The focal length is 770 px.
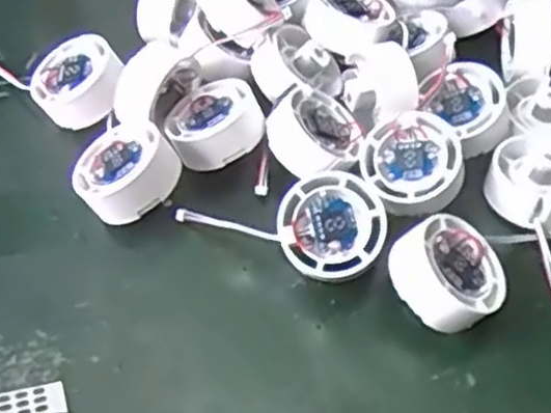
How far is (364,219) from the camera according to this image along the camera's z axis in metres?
0.405

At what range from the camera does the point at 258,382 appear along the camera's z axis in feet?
1.186

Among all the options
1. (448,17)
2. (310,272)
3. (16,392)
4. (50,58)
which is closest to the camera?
(16,392)

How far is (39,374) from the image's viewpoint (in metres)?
0.356

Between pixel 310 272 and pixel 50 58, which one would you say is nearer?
pixel 310 272

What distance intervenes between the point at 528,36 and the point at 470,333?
201 millimetres

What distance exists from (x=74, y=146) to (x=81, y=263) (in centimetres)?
8.2

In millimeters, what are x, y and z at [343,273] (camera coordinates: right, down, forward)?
(35, 34, 390)

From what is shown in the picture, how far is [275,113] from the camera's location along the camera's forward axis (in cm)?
43.4

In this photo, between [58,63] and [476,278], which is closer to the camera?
[476,278]

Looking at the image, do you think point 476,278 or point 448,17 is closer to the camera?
point 476,278

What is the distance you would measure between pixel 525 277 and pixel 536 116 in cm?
11.0

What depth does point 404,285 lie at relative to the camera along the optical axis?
0.374 m

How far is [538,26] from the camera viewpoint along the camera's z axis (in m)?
0.481

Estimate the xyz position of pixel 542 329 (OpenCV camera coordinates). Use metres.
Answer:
(0.136, 0.063, 0.398)

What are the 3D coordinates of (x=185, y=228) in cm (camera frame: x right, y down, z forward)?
(-4.9, 1.2, 41.9)

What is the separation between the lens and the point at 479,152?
0.454 metres

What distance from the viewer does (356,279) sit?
16.15 inches

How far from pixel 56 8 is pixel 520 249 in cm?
47.6

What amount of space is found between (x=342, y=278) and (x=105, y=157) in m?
0.143

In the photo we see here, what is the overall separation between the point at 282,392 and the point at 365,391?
40 mm

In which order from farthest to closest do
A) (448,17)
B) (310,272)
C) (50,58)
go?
(448,17) → (50,58) → (310,272)

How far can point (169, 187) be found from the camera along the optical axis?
1.308 feet
